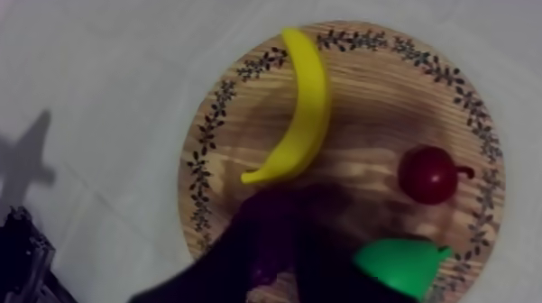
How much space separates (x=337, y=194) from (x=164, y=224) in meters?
0.179

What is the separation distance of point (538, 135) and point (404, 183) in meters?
0.158

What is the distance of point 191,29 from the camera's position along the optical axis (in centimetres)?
37.6

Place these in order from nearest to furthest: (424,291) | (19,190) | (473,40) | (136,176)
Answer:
(424,291)
(473,40)
(136,176)
(19,190)

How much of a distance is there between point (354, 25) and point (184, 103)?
0.630 ft

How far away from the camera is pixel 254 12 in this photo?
36.0 centimetres

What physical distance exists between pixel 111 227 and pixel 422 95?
356 mm

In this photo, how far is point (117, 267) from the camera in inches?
14.01

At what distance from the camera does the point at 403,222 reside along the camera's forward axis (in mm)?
293

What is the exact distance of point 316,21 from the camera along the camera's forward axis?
1.120 feet

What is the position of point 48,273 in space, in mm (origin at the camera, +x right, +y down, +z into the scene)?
(-305, 163, 386)

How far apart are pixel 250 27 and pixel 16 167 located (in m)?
0.393

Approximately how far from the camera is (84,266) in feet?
1.206

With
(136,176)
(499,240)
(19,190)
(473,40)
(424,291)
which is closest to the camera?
(424,291)

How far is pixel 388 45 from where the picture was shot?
309 millimetres

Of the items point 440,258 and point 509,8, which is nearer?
point 440,258

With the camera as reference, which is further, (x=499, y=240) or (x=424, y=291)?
(x=499, y=240)

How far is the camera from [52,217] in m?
0.390

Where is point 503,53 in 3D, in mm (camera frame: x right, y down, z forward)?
(235, -102, 290)

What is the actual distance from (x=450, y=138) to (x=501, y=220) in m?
0.094

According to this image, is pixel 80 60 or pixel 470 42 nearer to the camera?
pixel 470 42

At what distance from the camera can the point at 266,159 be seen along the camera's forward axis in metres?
0.331

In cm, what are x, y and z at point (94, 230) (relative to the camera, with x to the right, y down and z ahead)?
(-21.0, 9.2, 37.0)
